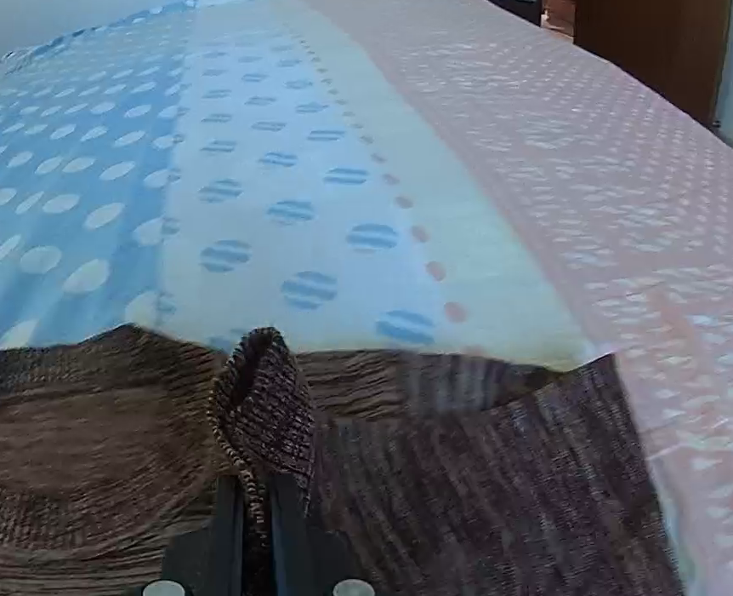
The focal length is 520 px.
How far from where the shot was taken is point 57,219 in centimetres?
34.7

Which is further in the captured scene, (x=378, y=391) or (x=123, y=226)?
(x=123, y=226)

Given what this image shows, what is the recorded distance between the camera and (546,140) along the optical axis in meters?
0.43

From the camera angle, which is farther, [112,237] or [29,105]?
[29,105]

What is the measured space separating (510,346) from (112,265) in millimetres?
237

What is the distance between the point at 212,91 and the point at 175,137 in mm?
118

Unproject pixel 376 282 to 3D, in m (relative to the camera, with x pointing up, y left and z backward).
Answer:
(0.009, -0.005, -0.288)

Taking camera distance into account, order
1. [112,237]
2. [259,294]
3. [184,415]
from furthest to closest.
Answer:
[112,237] > [259,294] > [184,415]

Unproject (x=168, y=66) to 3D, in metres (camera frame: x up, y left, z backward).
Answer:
(0.314, 0.243, -0.611)

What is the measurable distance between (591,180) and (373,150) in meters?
0.17

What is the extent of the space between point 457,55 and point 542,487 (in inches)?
22.41

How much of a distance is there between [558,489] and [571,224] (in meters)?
0.21

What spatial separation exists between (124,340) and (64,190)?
22.6 cm

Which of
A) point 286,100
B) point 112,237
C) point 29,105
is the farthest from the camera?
point 29,105

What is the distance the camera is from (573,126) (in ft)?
1.50

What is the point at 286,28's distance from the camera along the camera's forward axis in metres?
0.72

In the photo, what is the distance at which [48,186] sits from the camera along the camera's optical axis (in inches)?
15.39

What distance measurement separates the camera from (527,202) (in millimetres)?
353

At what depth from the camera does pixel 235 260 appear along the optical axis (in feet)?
0.98

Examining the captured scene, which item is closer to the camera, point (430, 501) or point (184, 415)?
point (430, 501)

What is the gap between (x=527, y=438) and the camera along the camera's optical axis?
0.18 meters

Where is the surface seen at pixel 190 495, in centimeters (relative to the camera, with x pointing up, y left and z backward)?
(-7.6, 6.6, -18.2)

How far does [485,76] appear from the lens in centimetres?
54.7
